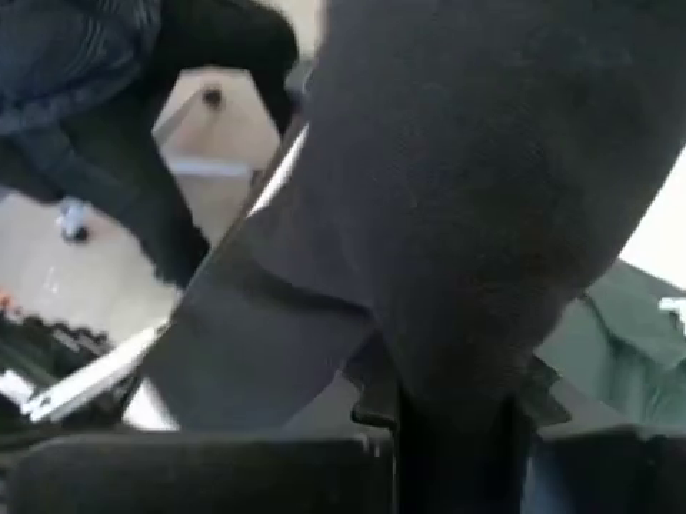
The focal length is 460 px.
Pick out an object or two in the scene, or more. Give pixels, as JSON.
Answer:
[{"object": "charcoal cloth", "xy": [469, 214]}]

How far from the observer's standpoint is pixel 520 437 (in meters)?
0.07

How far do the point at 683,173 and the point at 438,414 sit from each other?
55.2 centimetres

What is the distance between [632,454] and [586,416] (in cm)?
1.9

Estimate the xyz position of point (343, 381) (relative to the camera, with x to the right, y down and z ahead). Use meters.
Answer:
(0.000, 0.019, 0.072)

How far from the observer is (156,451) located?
35 mm

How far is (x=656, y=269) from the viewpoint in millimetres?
448

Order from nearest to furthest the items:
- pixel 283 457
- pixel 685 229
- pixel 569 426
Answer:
1. pixel 283 457
2. pixel 569 426
3. pixel 685 229

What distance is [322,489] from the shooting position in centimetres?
3.5

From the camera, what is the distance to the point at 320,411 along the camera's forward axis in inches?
2.49

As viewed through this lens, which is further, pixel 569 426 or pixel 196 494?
pixel 569 426

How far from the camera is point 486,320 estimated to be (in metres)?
0.07

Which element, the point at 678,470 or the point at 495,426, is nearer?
the point at 678,470

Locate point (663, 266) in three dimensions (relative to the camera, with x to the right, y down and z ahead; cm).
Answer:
(33.2, 1.0, 44.7)

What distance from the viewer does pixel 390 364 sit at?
7.8 cm

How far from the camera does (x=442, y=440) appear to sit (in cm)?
7.4

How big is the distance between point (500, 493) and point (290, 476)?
0.187 ft
